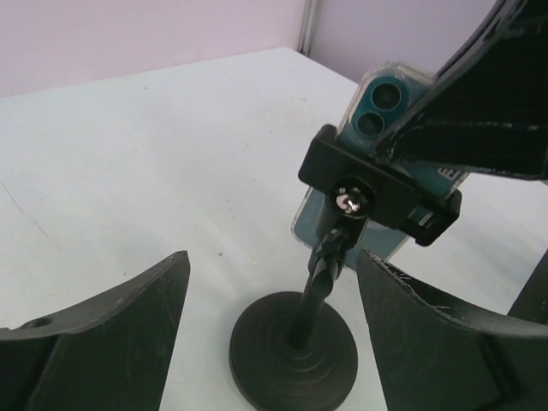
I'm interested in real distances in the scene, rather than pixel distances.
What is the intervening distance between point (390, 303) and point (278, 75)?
69.6 centimetres

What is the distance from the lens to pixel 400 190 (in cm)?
19.3

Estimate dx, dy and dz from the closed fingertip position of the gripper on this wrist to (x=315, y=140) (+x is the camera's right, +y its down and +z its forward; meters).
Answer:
(0.025, -0.059, 0.055)

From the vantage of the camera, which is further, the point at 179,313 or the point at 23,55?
the point at 23,55

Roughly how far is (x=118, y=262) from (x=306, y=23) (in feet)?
2.493

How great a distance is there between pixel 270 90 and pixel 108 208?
406 millimetres

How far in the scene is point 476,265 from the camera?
1.356ft

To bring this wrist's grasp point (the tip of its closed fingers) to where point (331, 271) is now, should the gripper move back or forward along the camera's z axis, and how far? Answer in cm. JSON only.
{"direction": "forward", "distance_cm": 3.2}

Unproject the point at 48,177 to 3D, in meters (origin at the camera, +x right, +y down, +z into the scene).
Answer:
(-0.282, -0.038, 0.409)

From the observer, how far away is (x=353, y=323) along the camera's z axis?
335 mm

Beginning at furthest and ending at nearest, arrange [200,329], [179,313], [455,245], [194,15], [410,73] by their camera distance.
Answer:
[194,15] > [455,245] > [200,329] > [410,73] > [179,313]

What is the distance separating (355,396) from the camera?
28.7cm

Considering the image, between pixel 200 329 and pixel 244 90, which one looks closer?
pixel 200 329

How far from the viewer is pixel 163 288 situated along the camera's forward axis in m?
0.117

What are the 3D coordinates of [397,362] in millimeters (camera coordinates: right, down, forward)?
(34, 44, 95)

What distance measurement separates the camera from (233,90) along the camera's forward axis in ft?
2.105

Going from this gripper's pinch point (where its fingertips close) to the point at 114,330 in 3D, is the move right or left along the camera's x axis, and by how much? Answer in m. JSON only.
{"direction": "left", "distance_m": 0.039}

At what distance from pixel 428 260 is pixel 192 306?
0.925ft

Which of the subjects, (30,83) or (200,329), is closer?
(200,329)

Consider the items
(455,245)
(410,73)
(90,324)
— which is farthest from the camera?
(455,245)

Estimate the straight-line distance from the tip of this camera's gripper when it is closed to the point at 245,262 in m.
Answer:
0.222

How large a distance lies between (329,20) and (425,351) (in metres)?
0.897

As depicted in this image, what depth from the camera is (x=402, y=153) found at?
0.180 metres

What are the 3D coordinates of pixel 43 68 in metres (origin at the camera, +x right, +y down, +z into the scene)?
(-0.372, -0.222, 0.528)

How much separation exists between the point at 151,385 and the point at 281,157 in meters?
0.429

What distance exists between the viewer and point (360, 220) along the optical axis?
0.185m

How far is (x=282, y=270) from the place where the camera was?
1.200ft
